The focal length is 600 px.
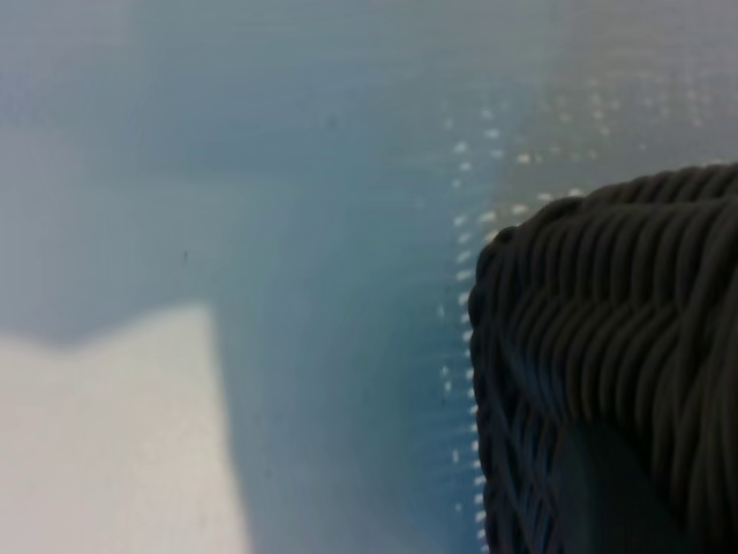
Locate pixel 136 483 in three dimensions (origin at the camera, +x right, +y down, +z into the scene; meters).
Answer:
(-0.054, 0.050, 0.136)

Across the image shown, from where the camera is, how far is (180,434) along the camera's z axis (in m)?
0.14

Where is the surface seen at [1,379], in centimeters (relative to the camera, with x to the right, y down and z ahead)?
(-7.4, 2.3, 11.8)

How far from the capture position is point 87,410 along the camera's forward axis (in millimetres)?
127

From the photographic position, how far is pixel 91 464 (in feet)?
0.43

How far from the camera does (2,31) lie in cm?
10.6

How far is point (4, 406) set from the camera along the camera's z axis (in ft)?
0.39

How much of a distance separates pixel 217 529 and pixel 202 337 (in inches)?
1.95

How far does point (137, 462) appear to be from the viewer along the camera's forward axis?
0.14 meters

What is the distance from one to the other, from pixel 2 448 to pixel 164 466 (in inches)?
1.29

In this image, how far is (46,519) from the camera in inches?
5.03

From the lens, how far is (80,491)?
0.427 feet

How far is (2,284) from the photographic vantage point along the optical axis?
0.11 meters

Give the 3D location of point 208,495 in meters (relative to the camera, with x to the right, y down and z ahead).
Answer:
(-0.041, 0.056, 0.145)
